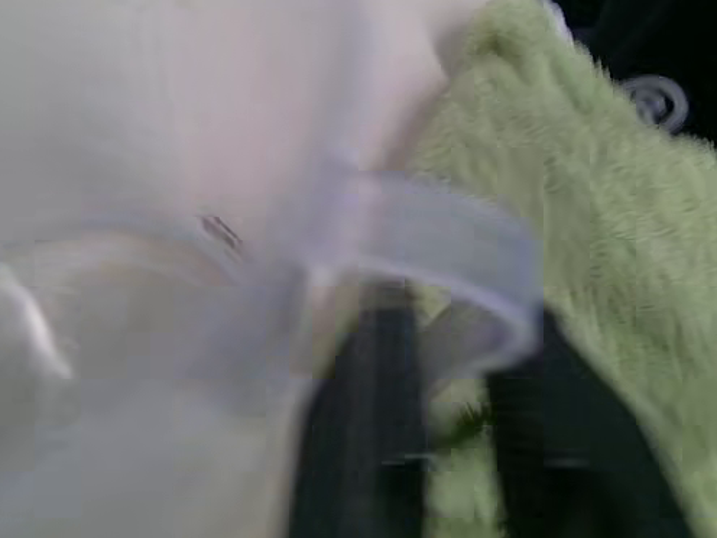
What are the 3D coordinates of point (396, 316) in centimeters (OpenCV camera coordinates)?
(0.5, 0.6, 7.4)

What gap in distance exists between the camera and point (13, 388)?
13.2 centimetres

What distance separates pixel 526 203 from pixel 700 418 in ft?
0.217

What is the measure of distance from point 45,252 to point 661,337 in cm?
15.7

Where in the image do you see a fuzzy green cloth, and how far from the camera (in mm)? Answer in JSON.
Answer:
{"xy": [617, 294], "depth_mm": 143}

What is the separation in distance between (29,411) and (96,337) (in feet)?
0.072

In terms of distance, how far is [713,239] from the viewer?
0.495 ft

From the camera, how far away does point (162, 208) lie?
6.46 inches

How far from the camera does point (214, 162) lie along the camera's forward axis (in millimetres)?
178

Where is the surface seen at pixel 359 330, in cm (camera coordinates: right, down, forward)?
(0.0, 0.8, 7.4)

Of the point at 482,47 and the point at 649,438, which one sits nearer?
the point at 649,438

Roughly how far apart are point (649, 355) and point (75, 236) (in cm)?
15.0

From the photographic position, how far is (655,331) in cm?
14.0

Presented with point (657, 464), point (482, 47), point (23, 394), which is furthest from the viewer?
point (482, 47)

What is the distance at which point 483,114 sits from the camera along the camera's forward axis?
157mm

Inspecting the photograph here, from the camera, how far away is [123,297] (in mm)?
148

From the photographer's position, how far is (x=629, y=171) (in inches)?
6.18

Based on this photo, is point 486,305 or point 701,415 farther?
point 701,415
